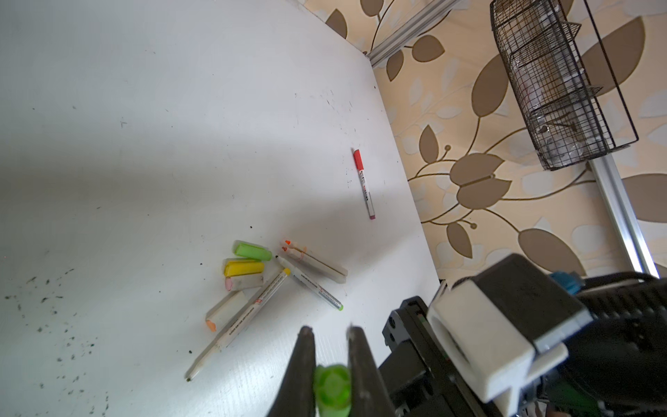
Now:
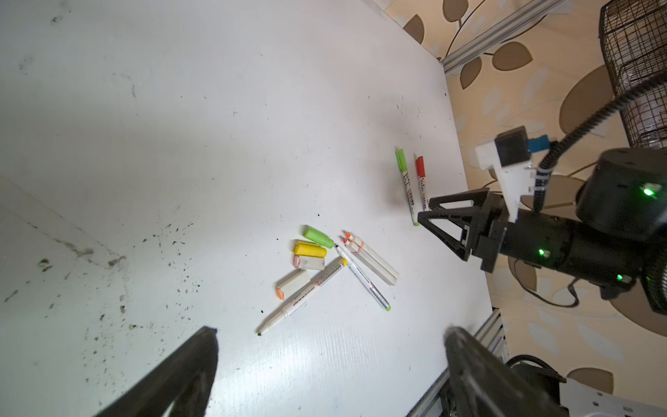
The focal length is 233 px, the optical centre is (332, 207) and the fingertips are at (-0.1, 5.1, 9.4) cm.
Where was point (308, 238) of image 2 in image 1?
[240, 254]
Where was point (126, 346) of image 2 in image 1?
out of view
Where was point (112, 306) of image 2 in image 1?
out of view
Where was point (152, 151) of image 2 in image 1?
out of view
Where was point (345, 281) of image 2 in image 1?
[290, 292]
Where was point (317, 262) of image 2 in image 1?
[254, 279]
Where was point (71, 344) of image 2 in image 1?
out of view
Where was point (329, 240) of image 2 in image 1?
[267, 252]
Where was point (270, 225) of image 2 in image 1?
[190, 250]
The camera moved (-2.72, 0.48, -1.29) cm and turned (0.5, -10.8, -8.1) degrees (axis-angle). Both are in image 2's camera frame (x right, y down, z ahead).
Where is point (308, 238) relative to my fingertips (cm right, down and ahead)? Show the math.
In image 1: (240, 254)
Lens distortion: small
Corrected for the turn = (240, 254) rotated by (-0.5, 10.8, 8.1) degrees = (282, 244)
Disparity in x = 282 − 308 = -26 px
Pixels from centre = 282 − 332 = -50 px
Depth = (focal length × move right − pixels from centre × move ahead) / disparity = (233 × (-2.72) − (-50) × (-1.29)) / (-26) = (-633.76 − 64.5) / (-26) = -698.26 / (-26) = 26.9 cm
Right of the camera ≈ -2.8 cm
Down from the camera ≈ 3.2 cm
From the fingertips = (right, down, depth) − fingertips = (-2.8, 3.2, 26.9) − (-0.1, 5.1, 9.4) = (-2.7, -1.9, 17.5) cm
If I closed now, would that point be between the fingertips? no
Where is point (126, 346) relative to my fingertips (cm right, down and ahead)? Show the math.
In image 1: out of view, so can't triangulate
Depth by eye ≈ 16.3 cm
Right of the camera ≈ -14.5 cm
Down from the camera ≈ 9.1 cm
From the fingertips = (right, down, depth) − fingertips = (-14.5, 9.1, 16.3) − (-0.1, 5.1, 9.4) = (-14.4, 4.0, 6.9) cm
If I closed now, would that point be between the fingertips? no
